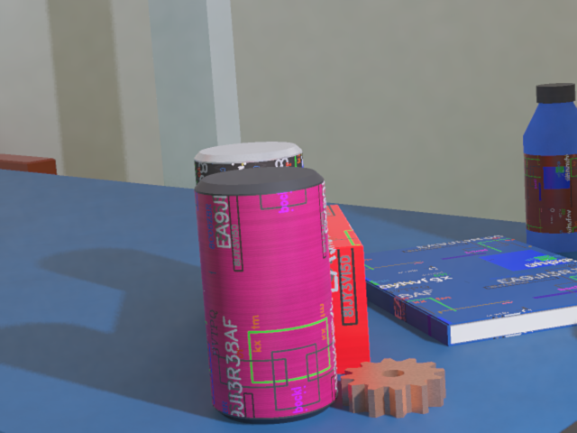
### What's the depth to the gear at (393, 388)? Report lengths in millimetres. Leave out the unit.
616

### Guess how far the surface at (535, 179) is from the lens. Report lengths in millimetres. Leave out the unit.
959

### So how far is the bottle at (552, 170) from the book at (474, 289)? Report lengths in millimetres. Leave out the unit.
184

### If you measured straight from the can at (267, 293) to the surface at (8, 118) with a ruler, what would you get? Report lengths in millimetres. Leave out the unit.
2474

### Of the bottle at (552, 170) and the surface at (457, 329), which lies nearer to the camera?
surface at (457, 329)

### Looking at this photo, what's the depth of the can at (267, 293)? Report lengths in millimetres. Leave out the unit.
603

